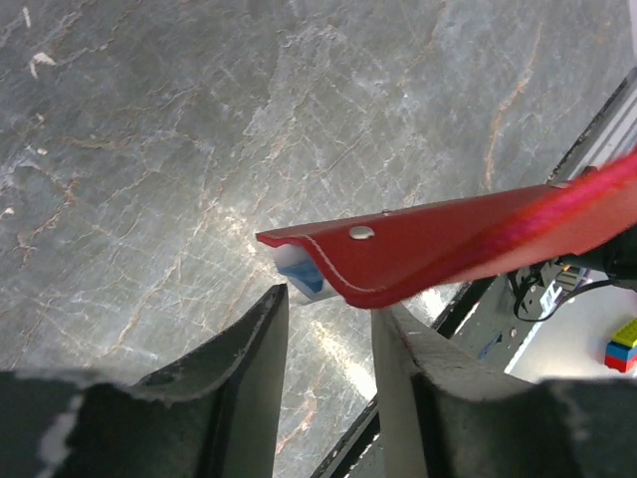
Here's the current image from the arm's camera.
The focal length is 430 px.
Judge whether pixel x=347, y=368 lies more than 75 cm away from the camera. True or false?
false

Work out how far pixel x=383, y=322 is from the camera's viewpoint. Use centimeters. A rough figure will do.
11 cm

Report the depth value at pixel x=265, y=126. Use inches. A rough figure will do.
11 in

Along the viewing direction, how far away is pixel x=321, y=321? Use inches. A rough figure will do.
13 in

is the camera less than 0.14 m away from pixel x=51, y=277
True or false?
false

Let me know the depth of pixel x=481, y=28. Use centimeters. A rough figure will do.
37 cm

